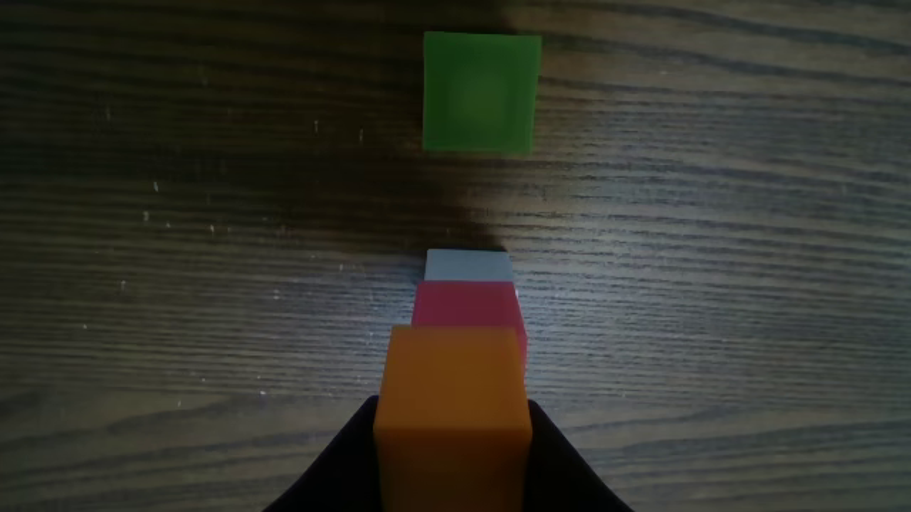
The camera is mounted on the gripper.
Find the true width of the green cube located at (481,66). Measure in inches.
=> Approx. 1 inch.
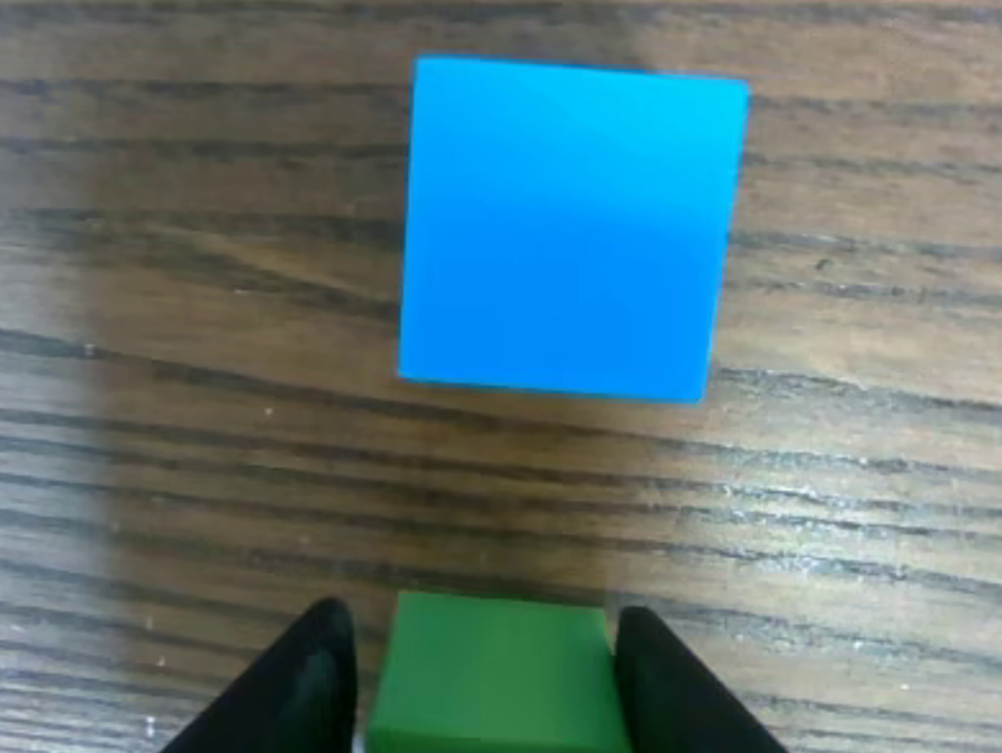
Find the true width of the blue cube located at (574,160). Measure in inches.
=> Approx. 1 inch.
